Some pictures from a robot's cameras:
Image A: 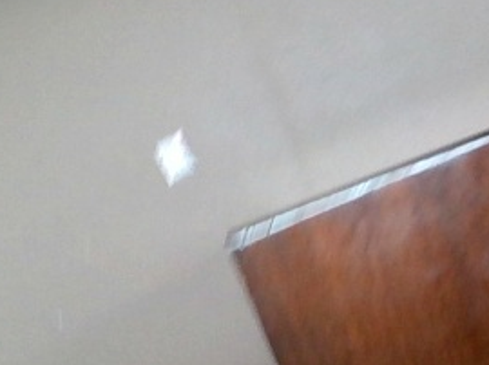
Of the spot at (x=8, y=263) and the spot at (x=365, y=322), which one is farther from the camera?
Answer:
the spot at (x=8, y=263)
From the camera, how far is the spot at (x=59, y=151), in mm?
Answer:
600mm
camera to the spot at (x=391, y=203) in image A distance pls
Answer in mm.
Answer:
349mm
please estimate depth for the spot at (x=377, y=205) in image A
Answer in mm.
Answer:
350mm
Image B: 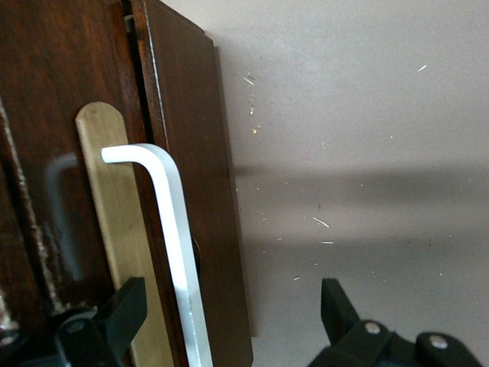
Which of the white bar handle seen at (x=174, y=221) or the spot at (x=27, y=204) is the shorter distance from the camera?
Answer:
the spot at (x=27, y=204)
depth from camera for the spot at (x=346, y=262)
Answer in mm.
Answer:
279mm
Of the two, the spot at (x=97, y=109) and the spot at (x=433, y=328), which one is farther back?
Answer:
the spot at (x=433, y=328)
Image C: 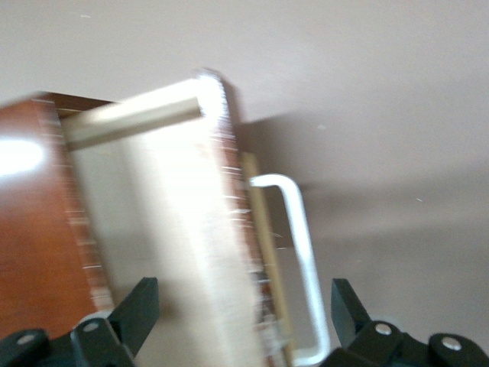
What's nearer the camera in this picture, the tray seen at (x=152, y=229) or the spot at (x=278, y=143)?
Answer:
the tray seen at (x=152, y=229)
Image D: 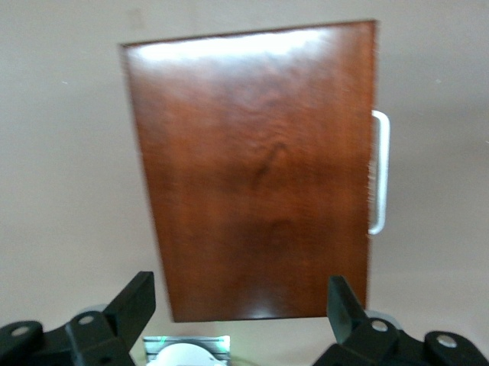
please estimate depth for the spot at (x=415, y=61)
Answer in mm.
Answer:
479mm
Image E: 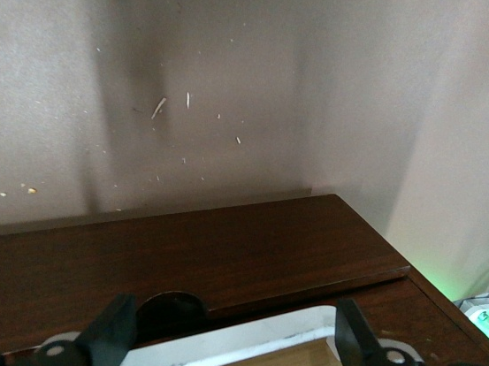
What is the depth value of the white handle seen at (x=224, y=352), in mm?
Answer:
139mm
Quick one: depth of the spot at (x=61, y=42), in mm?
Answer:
204mm
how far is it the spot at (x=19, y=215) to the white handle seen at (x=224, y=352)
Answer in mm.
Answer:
190mm
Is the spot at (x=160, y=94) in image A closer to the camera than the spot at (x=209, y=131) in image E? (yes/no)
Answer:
no
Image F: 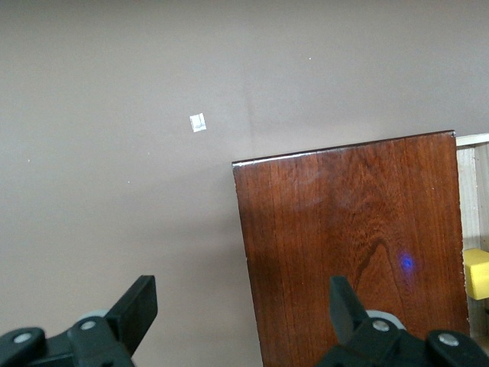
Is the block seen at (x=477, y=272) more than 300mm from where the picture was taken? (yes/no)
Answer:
yes
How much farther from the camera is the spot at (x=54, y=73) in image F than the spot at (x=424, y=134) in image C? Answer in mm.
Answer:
185mm
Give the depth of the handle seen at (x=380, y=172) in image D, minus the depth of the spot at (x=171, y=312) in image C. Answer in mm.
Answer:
254mm
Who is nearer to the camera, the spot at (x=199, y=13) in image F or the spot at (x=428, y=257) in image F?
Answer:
the spot at (x=428, y=257) in image F
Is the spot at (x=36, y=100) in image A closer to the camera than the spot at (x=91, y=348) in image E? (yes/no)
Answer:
no
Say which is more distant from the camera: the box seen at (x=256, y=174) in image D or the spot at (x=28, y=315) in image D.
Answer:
the spot at (x=28, y=315) in image D
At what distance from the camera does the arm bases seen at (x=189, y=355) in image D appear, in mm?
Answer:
609mm
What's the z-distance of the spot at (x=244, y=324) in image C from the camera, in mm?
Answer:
271mm
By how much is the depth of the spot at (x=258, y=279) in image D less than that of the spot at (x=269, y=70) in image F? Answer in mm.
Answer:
153mm
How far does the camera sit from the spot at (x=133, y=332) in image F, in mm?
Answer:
128mm
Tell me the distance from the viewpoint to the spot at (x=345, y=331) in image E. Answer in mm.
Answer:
130mm
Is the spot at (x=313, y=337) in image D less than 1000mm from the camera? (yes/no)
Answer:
yes
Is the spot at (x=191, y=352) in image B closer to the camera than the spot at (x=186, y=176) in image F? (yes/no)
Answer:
yes
